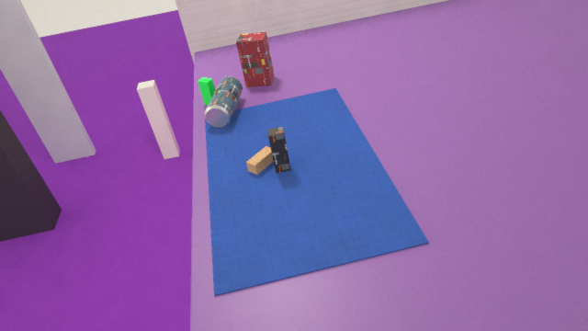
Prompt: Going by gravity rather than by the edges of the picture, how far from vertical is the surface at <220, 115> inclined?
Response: About 1°

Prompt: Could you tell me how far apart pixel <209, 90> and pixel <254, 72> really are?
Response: About 119mm

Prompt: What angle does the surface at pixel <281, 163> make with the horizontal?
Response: About 90°

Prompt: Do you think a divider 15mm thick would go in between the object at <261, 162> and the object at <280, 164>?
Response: No

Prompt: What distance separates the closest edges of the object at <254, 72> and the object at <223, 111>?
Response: About 47mm

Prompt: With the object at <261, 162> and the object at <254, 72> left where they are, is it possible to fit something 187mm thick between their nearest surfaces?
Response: Yes

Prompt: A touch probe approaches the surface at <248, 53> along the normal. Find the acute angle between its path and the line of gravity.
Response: About 90°

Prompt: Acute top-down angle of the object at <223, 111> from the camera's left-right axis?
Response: About 84°

